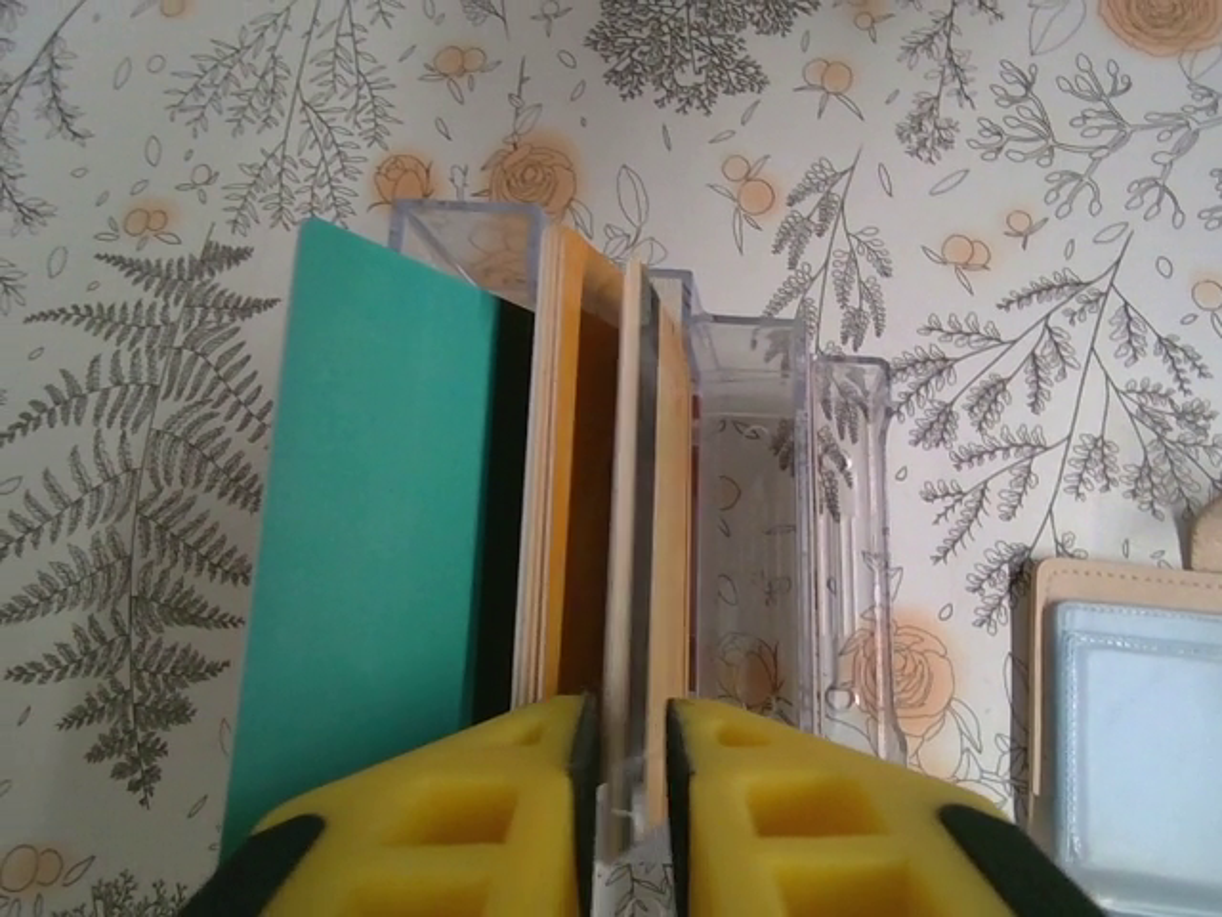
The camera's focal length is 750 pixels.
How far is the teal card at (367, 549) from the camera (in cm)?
10.3
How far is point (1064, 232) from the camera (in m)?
0.213
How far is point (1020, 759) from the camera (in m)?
0.184
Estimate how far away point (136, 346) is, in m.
0.219
